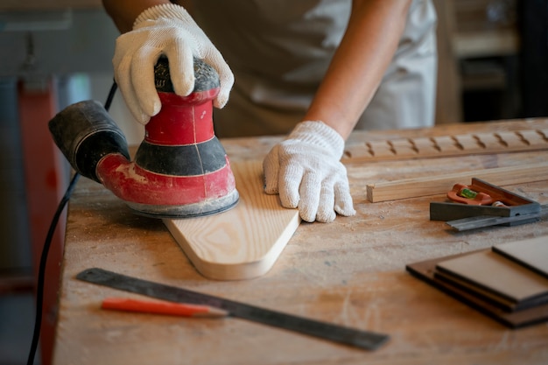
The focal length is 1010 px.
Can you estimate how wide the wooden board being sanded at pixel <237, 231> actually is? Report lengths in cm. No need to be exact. 12
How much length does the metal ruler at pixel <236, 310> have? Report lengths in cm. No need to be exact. 29
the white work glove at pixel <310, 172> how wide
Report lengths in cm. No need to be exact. 9
